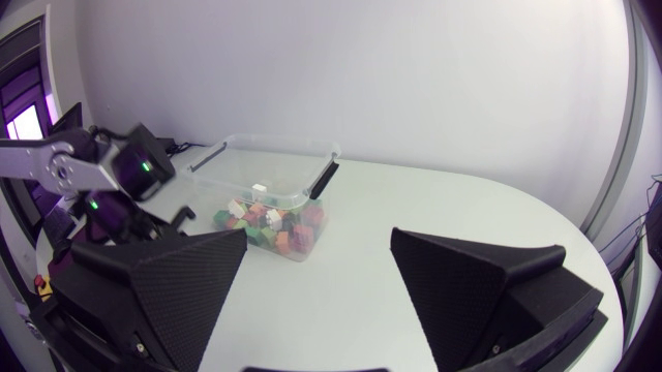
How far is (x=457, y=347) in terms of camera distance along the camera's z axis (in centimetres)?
4.7

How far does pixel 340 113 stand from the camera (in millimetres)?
686

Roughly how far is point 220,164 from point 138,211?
1.024 ft

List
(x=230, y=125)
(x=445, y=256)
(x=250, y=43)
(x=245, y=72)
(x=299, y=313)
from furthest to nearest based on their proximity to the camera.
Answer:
1. (x=230, y=125)
2. (x=245, y=72)
3. (x=250, y=43)
4. (x=299, y=313)
5. (x=445, y=256)

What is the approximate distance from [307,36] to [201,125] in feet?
2.057

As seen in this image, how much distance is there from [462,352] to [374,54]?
639 mm

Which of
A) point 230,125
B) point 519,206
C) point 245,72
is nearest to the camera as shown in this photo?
point 519,206

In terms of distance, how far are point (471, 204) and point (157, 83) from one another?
4.449ft

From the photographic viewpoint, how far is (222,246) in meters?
0.078

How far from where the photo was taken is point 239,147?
544mm

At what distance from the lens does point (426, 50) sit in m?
0.498

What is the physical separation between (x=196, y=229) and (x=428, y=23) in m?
0.782

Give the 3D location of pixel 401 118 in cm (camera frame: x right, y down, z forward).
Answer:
(22.6, -15.8, 62.5)

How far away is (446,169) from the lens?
0.653 meters

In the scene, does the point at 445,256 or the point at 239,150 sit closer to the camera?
the point at 445,256

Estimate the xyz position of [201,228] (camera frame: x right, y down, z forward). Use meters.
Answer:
(-0.300, 0.137, 0.522)

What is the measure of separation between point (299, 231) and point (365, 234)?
16.5 centimetres

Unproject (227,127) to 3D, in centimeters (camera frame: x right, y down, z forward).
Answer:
(-38.1, -18.7, 88.3)

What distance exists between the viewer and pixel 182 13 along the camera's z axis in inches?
25.55

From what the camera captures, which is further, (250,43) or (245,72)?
(245,72)

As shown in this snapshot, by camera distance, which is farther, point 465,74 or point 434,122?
point 434,122

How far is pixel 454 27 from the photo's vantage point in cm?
43.4

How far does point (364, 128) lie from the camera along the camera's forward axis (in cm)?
68.6
